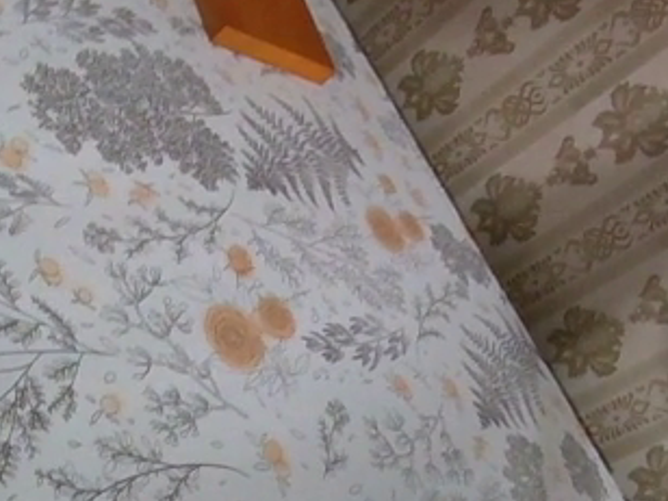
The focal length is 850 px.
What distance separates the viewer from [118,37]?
52.0cm

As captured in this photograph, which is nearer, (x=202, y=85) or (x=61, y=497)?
(x=61, y=497)

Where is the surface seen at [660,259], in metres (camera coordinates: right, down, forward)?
(0.275, 0.008, 0.712)

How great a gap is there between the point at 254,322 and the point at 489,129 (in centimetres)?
40.0

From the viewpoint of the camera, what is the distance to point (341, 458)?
45.8 cm

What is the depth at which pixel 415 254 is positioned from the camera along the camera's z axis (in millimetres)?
650

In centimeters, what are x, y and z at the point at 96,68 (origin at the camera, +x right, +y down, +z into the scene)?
(-13.6, -10.3, 48.9)

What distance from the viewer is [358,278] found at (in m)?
0.573

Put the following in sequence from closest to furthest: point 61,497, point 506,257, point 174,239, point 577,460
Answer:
point 61,497 → point 174,239 → point 577,460 → point 506,257

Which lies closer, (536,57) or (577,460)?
(577,460)

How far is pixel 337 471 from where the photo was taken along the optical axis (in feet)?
1.473

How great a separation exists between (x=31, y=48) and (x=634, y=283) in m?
0.515

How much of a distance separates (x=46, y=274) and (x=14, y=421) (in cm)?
7.8

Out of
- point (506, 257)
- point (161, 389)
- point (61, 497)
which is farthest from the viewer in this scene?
point (506, 257)

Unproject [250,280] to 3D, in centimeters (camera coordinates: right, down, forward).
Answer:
(-4.8, 1.8, 48.5)

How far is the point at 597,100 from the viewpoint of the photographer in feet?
2.403

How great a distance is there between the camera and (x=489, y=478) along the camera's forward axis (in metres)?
0.555

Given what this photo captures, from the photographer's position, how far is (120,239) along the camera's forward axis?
427 millimetres

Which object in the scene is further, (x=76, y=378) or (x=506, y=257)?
(x=506, y=257)

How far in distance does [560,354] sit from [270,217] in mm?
355

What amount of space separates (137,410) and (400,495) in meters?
0.176

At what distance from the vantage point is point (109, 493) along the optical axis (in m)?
0.340

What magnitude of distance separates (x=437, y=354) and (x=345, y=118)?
21.4 centimetres
